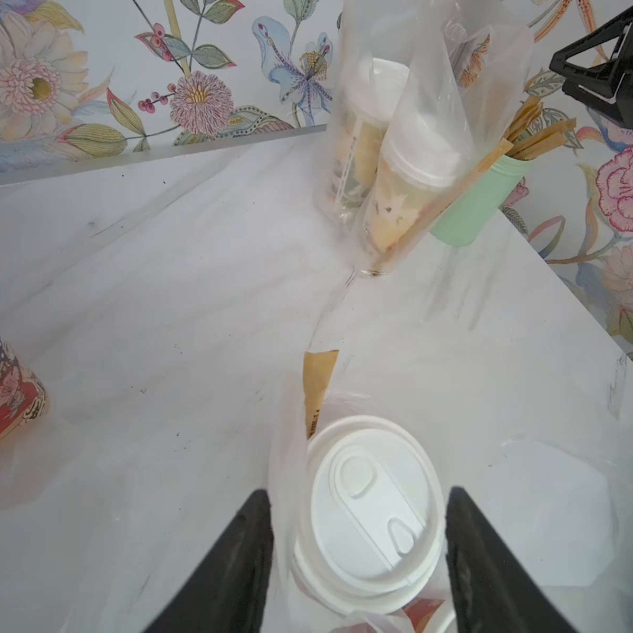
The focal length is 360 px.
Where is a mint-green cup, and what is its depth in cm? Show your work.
Pixel: (462, 220)
Opposite edges: (445, 243), (512, 158)
Size in pixels = √((512 - 445)² + (243 - 158)²) = 108 px
True size ≈ 14.7 cm
Depth = focal length · true size / size in pixels = 360 · 14.7 / 108 = 49.0 cm
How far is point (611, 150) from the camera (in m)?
0.545
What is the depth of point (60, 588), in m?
0.259
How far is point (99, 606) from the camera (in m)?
0.261
